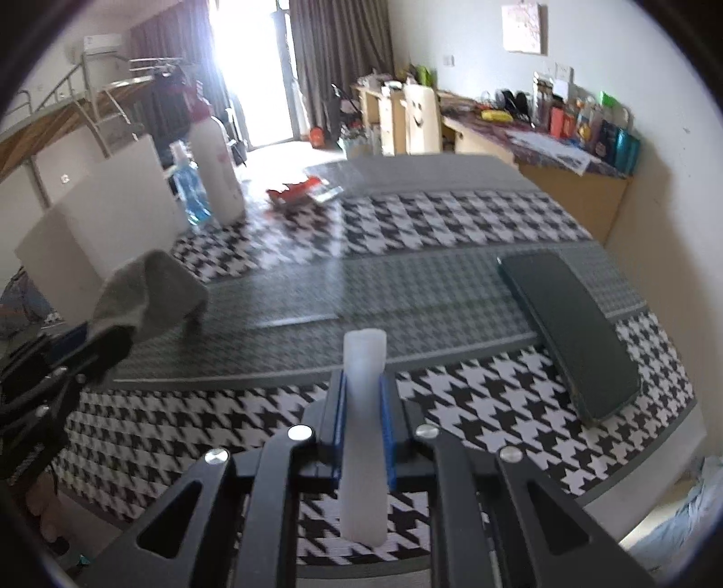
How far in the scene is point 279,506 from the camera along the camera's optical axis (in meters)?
0.05

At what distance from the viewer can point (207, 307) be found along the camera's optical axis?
0.23m

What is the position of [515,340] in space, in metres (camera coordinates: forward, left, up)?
(0.180, -0.112, -0.023)

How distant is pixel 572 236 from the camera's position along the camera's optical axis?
26.2 cm

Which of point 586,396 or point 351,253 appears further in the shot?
point 351,253

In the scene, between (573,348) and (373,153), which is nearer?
(573,348)

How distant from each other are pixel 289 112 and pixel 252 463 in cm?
393.7

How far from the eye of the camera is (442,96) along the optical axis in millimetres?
1333

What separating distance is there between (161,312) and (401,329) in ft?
0.55

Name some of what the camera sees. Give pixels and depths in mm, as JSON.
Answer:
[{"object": "white soft strip", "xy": [364, 434], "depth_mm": 108}, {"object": "sock", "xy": [149, 290], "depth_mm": 130}, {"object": "dark phone", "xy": [570, 330], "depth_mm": 164}]

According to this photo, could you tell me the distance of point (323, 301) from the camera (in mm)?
219

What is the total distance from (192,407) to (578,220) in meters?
0.94

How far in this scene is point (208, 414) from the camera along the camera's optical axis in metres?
0.16

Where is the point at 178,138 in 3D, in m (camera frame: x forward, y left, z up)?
(2.305, 2.199, 2.033)

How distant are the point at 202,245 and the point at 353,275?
0.21 metres

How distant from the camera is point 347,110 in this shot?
7.866ft

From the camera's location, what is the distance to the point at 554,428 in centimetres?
13.3
